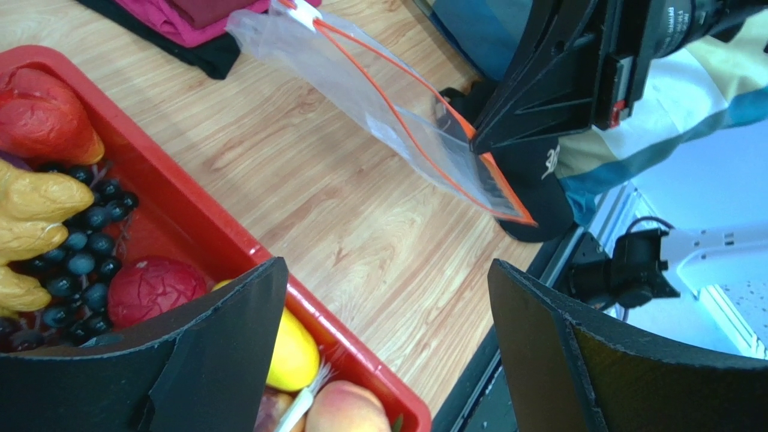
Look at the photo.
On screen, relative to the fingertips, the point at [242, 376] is lower.
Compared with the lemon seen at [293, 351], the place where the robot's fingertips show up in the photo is higher.
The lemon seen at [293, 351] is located 206mm from the end effector's fingertips.
